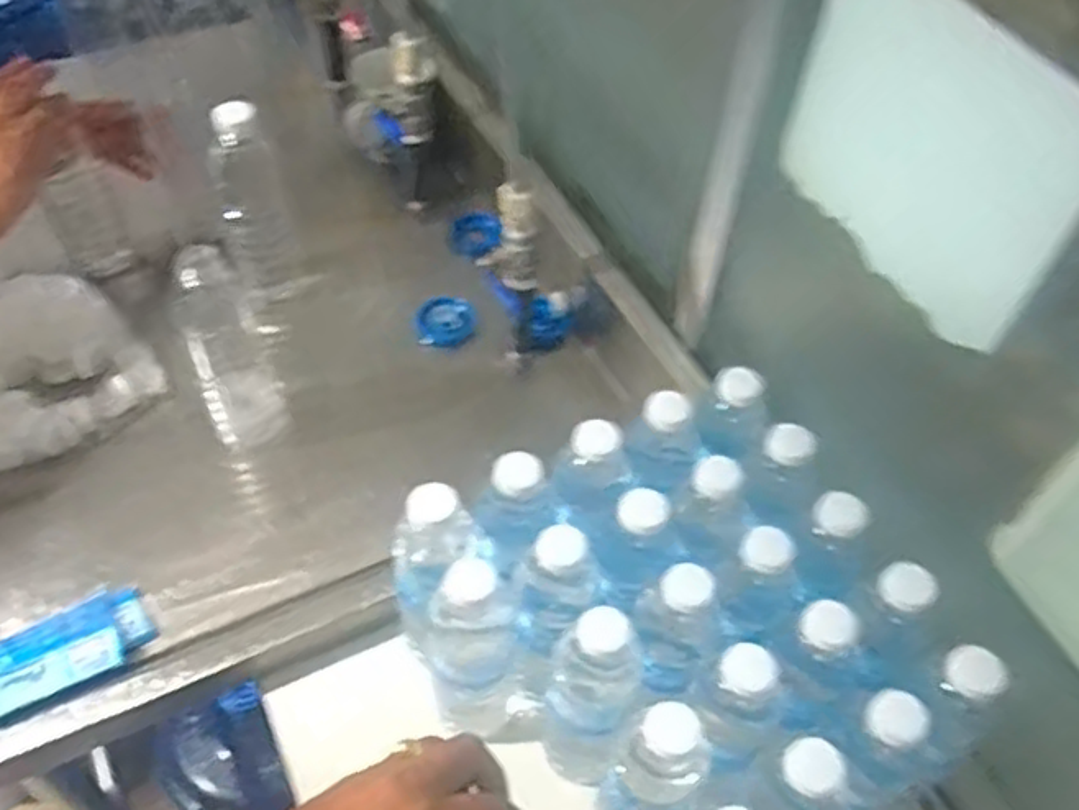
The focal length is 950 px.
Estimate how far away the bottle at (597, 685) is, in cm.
64.2
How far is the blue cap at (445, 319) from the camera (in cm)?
94.8
